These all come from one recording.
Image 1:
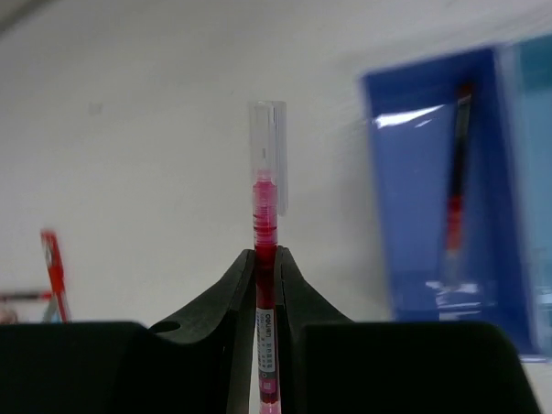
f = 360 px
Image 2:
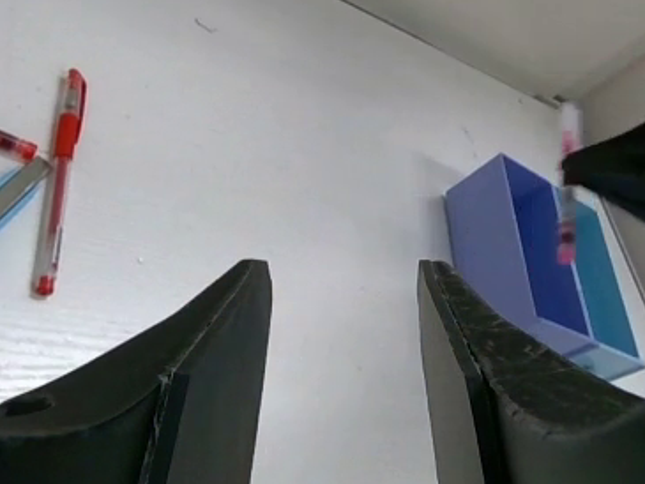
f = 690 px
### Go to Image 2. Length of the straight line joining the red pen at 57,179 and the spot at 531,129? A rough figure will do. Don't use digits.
sixty-two centimetres

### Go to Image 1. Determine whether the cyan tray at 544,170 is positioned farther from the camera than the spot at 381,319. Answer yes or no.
no

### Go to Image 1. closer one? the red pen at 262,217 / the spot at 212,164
the red pen at 262,217

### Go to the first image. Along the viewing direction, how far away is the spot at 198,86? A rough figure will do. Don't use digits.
thirty-two centimetres

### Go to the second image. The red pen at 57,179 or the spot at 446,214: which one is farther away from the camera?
the spot at 446,214

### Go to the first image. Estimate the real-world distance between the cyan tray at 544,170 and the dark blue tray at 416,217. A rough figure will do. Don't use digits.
nine centimetres

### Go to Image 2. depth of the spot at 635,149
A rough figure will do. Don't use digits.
forty-three centimetres

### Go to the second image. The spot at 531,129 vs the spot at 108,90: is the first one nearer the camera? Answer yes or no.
no

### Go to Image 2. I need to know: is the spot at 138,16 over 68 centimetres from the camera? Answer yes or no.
no

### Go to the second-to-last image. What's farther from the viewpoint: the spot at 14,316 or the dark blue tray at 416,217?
the spot at 14,316

